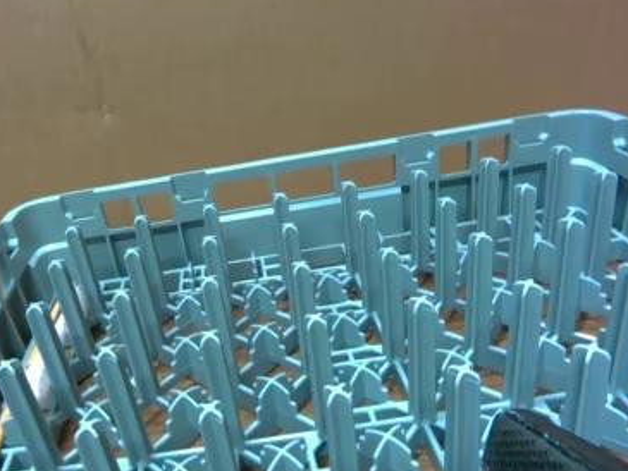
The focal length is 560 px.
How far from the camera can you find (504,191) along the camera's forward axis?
19.28 inches

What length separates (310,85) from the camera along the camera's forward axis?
23.04 inches

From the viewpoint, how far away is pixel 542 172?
0.49m

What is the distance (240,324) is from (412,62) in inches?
13.31

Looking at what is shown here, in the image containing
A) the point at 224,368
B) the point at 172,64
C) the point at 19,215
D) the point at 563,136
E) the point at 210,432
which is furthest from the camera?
the point at 172,64

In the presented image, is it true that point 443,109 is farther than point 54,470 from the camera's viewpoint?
Yes

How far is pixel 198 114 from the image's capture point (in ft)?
1.90

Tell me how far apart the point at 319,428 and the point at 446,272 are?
0.540 feet

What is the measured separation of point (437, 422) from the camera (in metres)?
0.32

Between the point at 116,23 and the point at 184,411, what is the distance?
0.39 m

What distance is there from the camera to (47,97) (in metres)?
0.54

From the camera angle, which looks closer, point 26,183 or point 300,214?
point 300,214

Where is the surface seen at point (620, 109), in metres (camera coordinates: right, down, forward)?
(0.326, -0.137, 0.658)

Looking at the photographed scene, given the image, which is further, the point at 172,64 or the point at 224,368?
the point at 172,64

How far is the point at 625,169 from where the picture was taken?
1.473 feet

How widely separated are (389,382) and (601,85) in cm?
44.8

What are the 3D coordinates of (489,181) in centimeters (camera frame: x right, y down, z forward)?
(13.6, -4.3, 46.9)

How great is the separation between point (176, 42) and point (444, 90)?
0.28m

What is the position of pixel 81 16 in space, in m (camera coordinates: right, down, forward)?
(-0.227, -0.215, 0.516)

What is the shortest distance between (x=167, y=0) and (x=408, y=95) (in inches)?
10.44

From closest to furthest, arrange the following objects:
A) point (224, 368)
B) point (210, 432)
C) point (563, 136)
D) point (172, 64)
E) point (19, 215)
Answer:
point (210, 432), point (224, 368), point (19, 215), point (563, 136), point (172, 64)

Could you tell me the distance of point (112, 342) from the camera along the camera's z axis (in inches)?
16.05

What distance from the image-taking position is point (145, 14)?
526 mm
